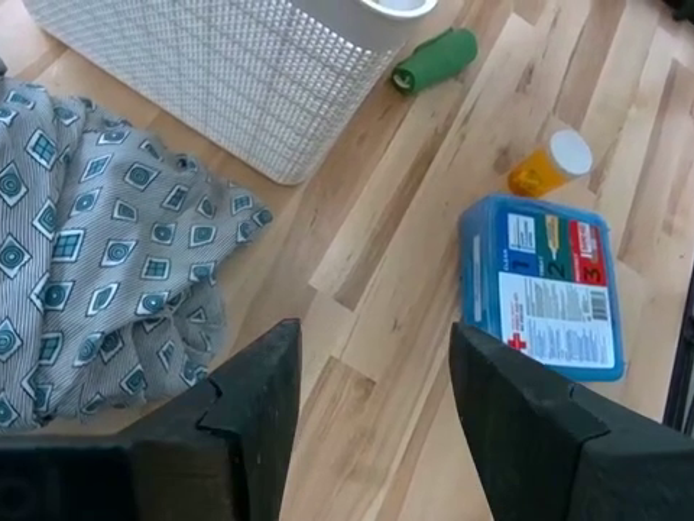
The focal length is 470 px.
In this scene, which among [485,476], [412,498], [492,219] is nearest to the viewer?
[485,476]

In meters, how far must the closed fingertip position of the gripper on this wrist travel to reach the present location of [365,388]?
0.273

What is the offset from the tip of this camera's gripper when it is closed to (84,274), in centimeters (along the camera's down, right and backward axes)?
(-1.2, -15.6, -15.0)

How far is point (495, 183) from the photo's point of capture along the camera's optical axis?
47.1cm

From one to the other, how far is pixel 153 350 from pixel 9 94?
0.178 m

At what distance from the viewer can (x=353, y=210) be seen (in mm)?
413

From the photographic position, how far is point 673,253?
51.8 cm

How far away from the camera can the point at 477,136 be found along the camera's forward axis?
482 millimetres

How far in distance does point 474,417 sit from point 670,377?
0.486 meters

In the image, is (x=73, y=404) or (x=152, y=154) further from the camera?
(x=152, y=154)

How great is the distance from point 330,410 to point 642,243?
15.31 inches

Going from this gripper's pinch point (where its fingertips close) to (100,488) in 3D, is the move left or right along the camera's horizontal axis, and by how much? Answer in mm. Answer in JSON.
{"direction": "left", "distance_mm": 27}

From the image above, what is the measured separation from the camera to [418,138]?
0.458 metres

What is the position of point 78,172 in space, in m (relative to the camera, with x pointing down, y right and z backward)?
(-0.055, -0.167, -0.288)

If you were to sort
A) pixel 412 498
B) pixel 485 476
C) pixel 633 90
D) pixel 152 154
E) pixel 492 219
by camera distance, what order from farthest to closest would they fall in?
1. pixel 633 90
2. pixel 492 219
3. pixel 412 498
4. pixel 152 154
5. pixel 485 476

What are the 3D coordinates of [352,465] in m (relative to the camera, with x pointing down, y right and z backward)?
(0.154, 0.004, -0.350)

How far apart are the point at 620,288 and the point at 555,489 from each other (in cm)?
48.5

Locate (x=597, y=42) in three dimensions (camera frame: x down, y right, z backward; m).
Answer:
(-0.272, 0.314, -0.587)

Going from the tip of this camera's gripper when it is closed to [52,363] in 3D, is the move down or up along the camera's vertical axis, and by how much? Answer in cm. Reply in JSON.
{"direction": "down", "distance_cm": 3.6}

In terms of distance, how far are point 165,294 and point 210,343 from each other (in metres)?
0.066

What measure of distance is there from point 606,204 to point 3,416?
553 millimetres

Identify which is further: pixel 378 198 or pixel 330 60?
pixel 378 198

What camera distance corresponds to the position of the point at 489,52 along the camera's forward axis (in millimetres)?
523

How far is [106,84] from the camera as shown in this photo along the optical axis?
0.376 metres

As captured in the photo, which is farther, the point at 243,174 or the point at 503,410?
the point at 243,174

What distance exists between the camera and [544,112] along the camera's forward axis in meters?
0.522

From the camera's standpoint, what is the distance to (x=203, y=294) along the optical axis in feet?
1.105
